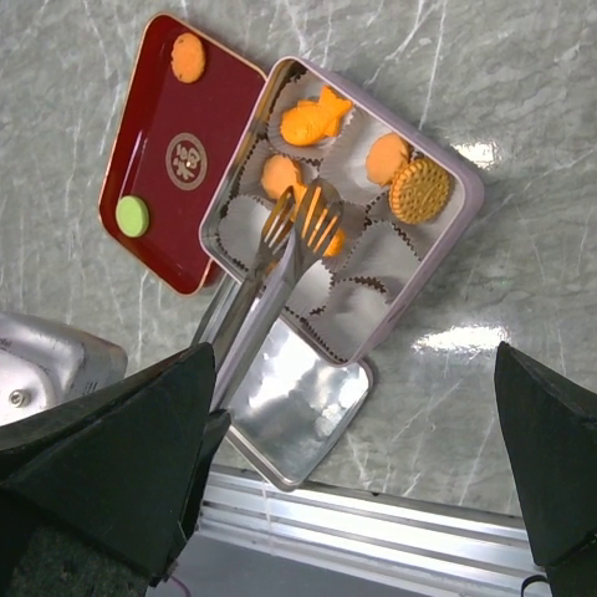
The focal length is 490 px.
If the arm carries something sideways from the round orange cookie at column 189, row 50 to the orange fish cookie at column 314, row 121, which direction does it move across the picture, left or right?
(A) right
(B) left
A

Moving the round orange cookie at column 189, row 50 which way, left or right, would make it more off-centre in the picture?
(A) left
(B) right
A

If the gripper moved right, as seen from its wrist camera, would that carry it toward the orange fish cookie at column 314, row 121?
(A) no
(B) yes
A

